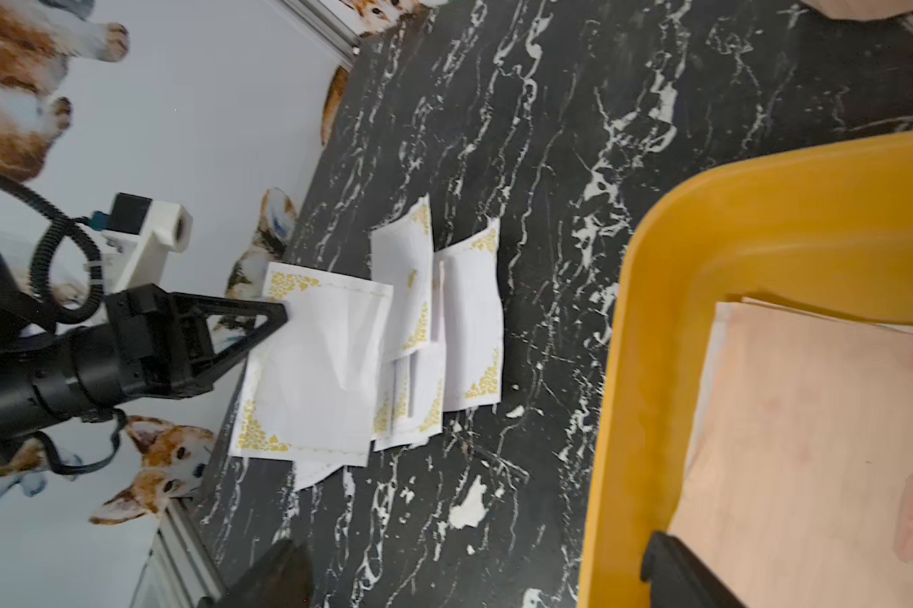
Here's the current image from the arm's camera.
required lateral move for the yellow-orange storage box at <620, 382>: right
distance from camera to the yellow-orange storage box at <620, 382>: 8.8 inches
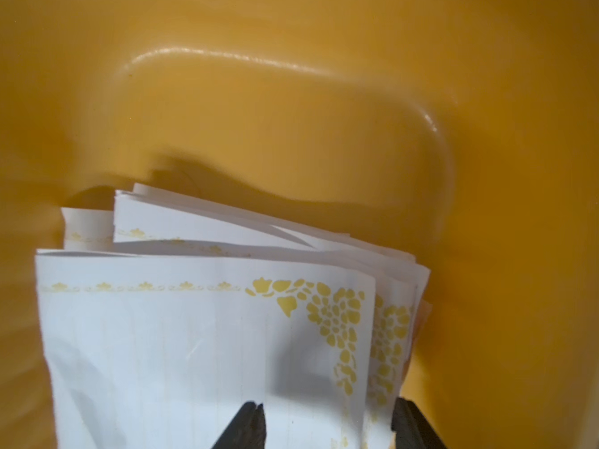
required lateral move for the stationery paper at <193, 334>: left
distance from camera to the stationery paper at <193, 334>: 3.8 inches
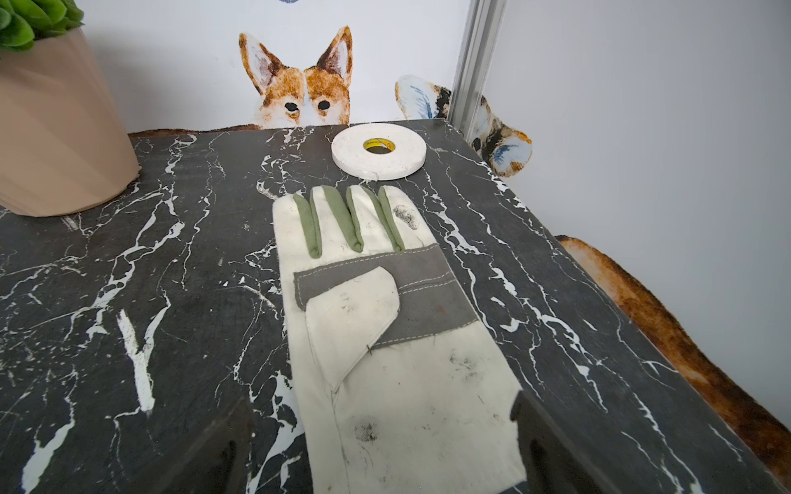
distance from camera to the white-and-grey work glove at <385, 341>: 7.3 inches
